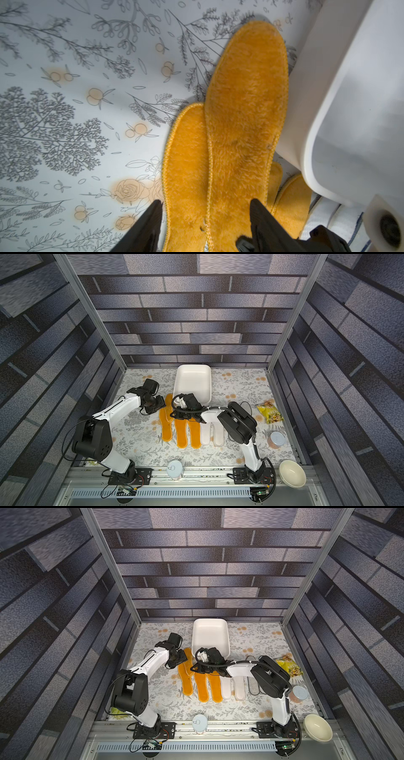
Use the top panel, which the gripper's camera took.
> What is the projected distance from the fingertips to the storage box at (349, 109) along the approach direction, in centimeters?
Around 14 centimeters.
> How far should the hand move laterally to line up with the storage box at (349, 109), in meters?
Right: 0.22 meters.
